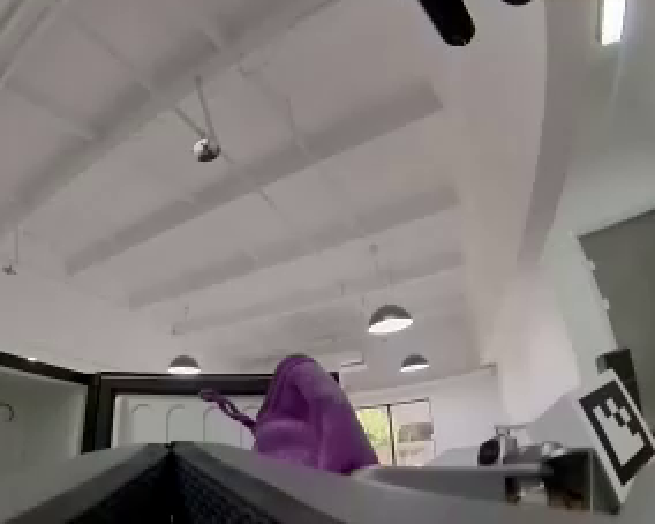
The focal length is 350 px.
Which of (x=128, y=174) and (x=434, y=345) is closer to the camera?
(x=128, y=174)

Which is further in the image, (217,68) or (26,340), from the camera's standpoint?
(26,340)

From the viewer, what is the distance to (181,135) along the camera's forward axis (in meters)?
2.928

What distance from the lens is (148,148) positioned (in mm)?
2937

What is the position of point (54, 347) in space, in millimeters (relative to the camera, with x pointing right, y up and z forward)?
(-3728, -1284, 3778)

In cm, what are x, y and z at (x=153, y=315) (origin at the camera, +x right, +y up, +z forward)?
(-292.0, -95.1, 544.6)

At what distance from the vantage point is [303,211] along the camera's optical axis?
13.822ft

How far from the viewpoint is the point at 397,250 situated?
4998 millimetres

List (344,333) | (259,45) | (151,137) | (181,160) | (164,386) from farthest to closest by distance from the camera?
(344,333), (181,160), (151,137), (259,45), (164,386)

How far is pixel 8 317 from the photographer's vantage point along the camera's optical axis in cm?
327.8

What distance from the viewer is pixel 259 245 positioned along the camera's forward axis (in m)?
4.648

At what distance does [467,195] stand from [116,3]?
13.671 ft

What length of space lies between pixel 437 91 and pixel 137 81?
2691mm

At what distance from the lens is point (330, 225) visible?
4.510m

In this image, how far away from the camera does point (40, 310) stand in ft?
12.365

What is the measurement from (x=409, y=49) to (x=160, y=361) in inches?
219.10

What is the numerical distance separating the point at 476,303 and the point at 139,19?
603.2 centimetres

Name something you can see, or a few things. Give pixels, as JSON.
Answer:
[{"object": "cloth", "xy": [314, 416]}]
